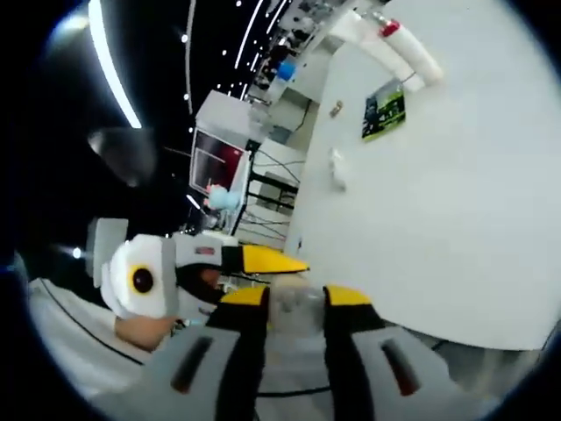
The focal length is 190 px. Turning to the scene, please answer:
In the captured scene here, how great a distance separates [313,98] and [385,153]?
3087 millimetres

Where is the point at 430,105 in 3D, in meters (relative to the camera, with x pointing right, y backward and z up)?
(0.221, -0.200, 0.160)

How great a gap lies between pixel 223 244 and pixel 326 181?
35.5 centimetres

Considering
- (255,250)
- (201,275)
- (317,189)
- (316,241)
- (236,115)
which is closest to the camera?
(255,250)

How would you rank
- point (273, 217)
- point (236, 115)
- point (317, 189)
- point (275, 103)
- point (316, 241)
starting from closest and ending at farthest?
point (316, 241)
point (317, 189)
point (273, 217)
point (275, 103)
point (236, 115)

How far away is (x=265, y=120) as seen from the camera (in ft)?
12.744

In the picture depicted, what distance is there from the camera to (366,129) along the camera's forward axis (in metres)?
0.344

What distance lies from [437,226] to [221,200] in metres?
0.528

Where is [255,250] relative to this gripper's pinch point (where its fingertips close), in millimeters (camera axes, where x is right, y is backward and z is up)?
(-39, -1, 23)

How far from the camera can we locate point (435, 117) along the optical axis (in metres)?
0.192

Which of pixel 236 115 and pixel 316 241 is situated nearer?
pixel 316 241

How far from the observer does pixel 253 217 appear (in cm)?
186.3

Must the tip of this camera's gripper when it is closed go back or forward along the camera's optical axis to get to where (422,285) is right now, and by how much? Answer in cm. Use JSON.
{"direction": "forward", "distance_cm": 3.2}

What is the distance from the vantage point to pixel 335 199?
0.395 meters

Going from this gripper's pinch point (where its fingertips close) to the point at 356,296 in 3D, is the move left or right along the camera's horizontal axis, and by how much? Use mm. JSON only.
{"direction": "right", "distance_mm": 25}

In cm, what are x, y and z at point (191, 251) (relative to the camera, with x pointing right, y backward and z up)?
(-9.0, -14.2, -4.1)

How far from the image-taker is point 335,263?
326 mm

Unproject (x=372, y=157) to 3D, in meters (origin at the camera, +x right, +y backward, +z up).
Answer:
(0.149, -0.317, 0.090)

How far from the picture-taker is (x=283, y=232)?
2.012 metres

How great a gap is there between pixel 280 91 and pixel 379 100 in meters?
3.251

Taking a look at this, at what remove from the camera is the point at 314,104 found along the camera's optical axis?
3.377 metres

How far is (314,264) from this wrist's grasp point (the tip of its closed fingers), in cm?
27.5

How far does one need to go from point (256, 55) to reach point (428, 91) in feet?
18.148

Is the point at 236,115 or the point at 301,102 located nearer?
the point at 301,102

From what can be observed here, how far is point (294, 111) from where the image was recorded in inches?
141.71

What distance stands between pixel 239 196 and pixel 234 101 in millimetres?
4580

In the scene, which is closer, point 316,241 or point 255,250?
point 255,250
